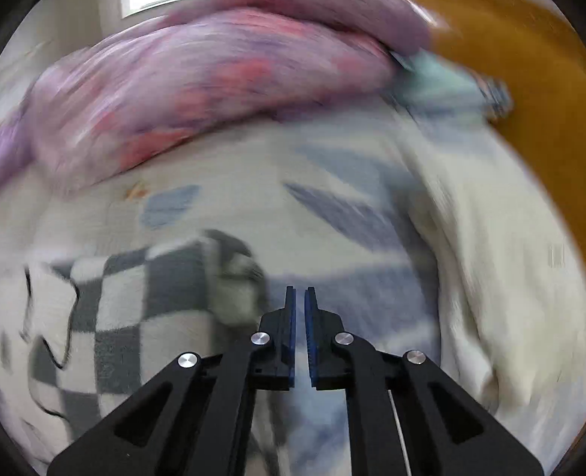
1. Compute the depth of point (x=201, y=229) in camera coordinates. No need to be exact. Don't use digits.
one hundred ninety-nine millimetres
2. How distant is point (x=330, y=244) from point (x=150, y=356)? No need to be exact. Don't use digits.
one hundred sixty-five millimetres
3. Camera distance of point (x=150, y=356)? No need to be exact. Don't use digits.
one hundred twelve millimetres
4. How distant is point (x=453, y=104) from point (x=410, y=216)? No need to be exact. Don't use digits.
four hundred fifty-eight millimetres
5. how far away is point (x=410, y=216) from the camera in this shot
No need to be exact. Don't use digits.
two hundred twenty-three millimetres
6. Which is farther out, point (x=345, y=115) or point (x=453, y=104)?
point (x=453, y=104)
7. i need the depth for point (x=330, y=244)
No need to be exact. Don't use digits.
one hundred ninety-nine millimetres
